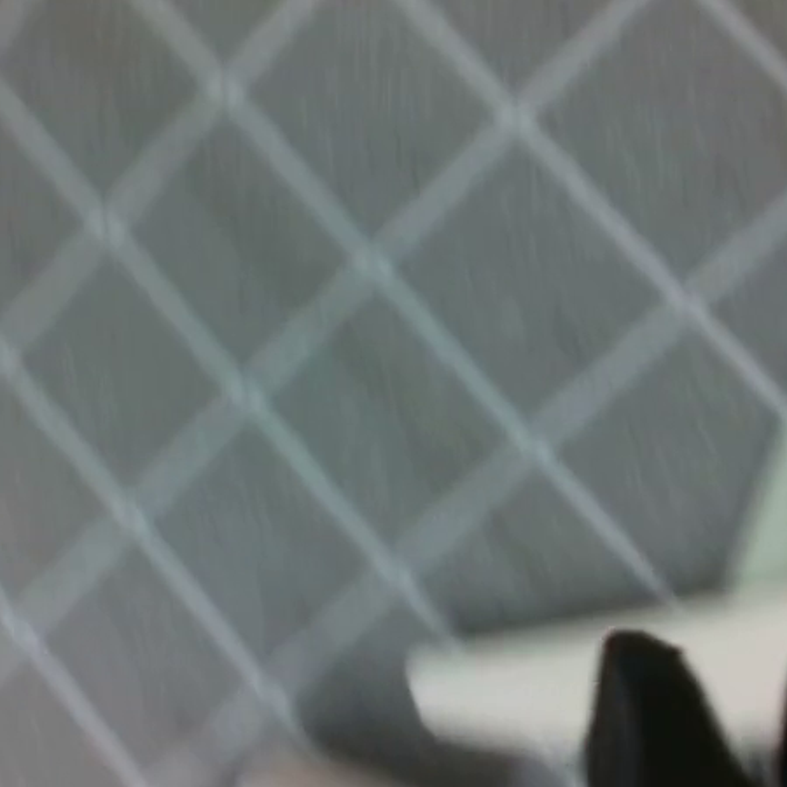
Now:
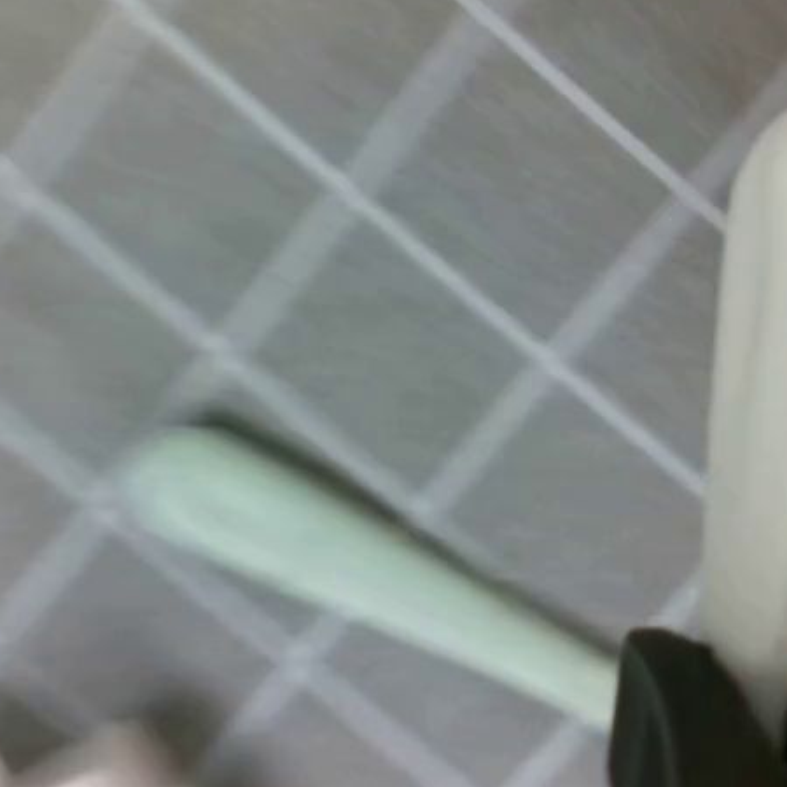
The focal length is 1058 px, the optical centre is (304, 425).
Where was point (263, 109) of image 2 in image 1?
[572, 178]
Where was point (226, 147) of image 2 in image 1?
[530, 211]
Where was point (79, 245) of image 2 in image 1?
[377, 289]
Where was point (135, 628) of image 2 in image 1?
[379, 647]
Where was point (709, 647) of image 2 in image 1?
on the gripper
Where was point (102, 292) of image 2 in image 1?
[391, 334]
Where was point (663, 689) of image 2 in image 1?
on the gripper
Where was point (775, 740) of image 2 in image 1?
on the gripper
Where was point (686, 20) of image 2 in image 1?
out of view
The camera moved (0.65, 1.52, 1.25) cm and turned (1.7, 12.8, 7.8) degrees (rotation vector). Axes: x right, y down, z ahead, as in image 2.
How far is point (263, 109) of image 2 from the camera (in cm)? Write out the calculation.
Same point in image 1: (572, 178)
Lens distortion: small
Without the rotation = (572, 178) rotated by (-1.7, -12.8, -7.8) degrees = (298, 200)
Disparity in y = 200 - 109 = 91 px
Pixels from centre = 200 - 425 = -225 px
Depth = (focal length · move down - pixels from centre · move ahead) / disparity = (1058 · 1.52 - (-225) · 1.25) / 91 = (1608.16 - (-281.25)) / 91 = 1889.41 / 91 = 20.8 cm
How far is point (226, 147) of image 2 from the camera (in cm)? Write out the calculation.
Same point in image 1: (530, 211)
Lens distortion: small
Without the rotation = (530, 211) rotated by (-1.7, -12.8, -7.8) degrees = (262, 235)
Disparity in y = 235 - 147 = 88 px
Pixels from centre = 235 - 425 = -190 px
Depth = (focal length · move down - pixels from centre · move ahead) / disparity = (1058 · 1.52 - (-190) · 1.25) / 88 = (1608.16 - (-237.5)) / 88 = 1845.66 / 88 = 21.0 cm
